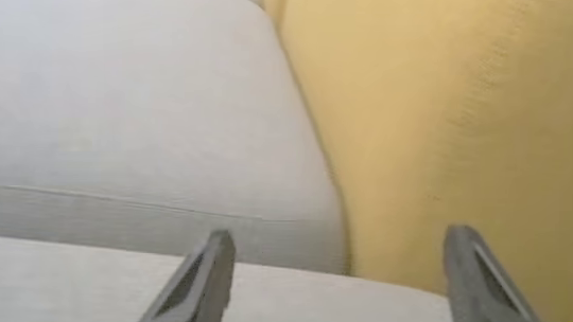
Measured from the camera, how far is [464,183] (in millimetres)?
464

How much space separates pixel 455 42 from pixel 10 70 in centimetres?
47.9

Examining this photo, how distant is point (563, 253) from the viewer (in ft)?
1.58

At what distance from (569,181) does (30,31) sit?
69.9 cm

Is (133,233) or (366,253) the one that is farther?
(366,253)

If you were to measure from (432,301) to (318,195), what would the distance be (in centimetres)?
20.4

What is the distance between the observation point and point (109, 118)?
22.41 inches

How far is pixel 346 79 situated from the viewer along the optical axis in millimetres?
723

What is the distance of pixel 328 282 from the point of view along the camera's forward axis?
1.315ft

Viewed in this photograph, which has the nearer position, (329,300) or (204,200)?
(329,300)

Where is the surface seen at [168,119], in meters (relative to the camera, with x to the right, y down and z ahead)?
(-0.130, -0.045, 0.599)

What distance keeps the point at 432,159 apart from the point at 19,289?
13.52 inches

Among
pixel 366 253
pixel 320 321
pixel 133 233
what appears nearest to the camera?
pixel 320 321

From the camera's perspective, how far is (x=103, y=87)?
0.63 meters

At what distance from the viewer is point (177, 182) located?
1.693 feet

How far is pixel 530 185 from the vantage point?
45.4 centimetres

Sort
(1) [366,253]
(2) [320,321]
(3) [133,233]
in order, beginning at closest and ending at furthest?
(2) [320,321]
(3) [133,233]
(1) [366,253]

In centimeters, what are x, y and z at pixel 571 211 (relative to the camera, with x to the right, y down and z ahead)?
(26.5, 4.6, 46.3)

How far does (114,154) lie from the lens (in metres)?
0.52

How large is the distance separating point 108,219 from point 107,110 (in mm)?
144

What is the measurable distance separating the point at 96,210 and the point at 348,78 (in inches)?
14.80

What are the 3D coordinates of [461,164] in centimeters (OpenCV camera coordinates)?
(15.6, 0.3, 45.9)
